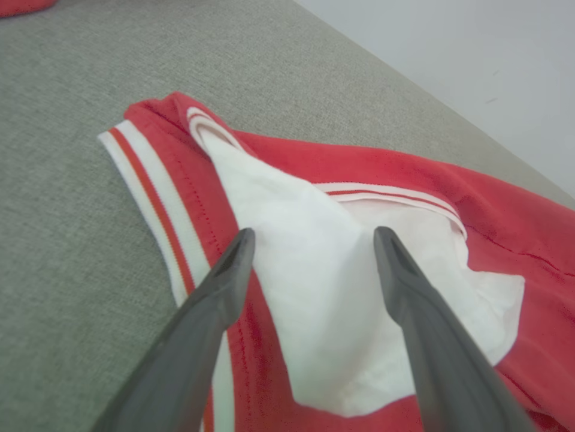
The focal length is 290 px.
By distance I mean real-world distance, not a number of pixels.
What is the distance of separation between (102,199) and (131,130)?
3.2 cm

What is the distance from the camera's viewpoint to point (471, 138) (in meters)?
0.306

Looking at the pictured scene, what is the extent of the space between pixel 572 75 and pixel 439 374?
0.632 m

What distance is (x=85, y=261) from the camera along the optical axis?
115 mm

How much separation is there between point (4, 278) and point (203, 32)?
188mm

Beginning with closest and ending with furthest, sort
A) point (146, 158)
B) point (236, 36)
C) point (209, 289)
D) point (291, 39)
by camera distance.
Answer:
point (209, 289) → point (146, 158) → point (236, 36) → point (291, 39)

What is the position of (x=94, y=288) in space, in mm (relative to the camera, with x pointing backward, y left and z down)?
(-113, 73, 28)

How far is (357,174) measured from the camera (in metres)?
0.163

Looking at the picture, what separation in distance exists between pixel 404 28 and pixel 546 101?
28.3 cm

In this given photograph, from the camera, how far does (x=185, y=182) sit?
128mm

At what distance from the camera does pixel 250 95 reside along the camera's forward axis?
0.627ft

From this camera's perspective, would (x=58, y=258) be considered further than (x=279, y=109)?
No

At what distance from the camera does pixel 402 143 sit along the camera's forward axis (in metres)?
0.231

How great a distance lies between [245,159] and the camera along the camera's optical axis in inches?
4.73

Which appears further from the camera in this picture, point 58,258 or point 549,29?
point 549,29

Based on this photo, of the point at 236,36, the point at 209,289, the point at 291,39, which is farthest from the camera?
the point at 291,39

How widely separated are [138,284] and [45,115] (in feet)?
0.298

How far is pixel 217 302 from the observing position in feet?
0.255

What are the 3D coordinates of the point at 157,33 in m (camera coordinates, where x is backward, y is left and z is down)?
(-0.191, 0.082, -0.115)

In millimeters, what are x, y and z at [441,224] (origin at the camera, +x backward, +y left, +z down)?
(-156, -87, 5)

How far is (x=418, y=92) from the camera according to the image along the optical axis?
314mm

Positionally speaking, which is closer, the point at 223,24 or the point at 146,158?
the point at 146,158

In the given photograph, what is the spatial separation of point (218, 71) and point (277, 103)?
1.64 inches
